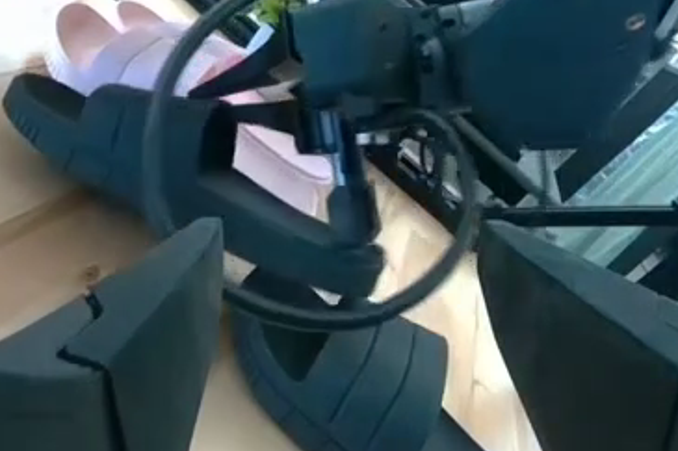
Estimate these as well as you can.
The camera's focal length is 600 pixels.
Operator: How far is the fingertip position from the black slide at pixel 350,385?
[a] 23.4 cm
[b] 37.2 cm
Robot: [a] 23.4 cm
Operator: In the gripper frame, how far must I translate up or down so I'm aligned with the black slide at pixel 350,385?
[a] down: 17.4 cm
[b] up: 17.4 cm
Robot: [a] down: 17.4 cm
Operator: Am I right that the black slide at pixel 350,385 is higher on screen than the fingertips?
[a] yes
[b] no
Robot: [b] no
